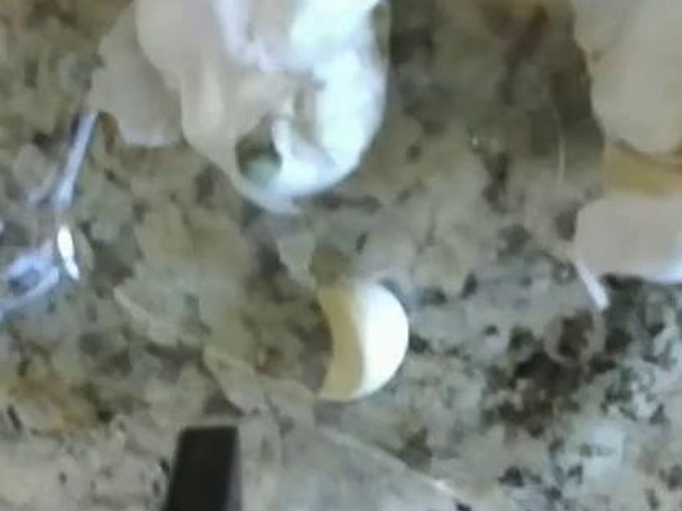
Find the distance between the clove at (364, 344) and the camera. I need it in metres. Answer in a sentence.
Answer:
The depth is 0.236 m.
In terms of depth, which comes first from the camera: the spot at pixel (135, 115) or the spot at pixel (92, 401)? Tell me briefly.
Answer:
The spot at pixel (135, 115), by the look of it.
what depth is the spot at pixel (636, 329) at
I need it in metres. Tell me briefly.
Answer:
About 0.239 m from the camera.
Nearer to camera: the spot at pixel (659, 76), or the spot at pixel (605, 286)? Tell me briefly.
Answer:
Looks like the spot at pixel (659, 76).
The spot at pixel (247, 441) is how far from the camera? I need it in metres. Answer in a sentence.
Answer:
I'd estimate 0.267 m.
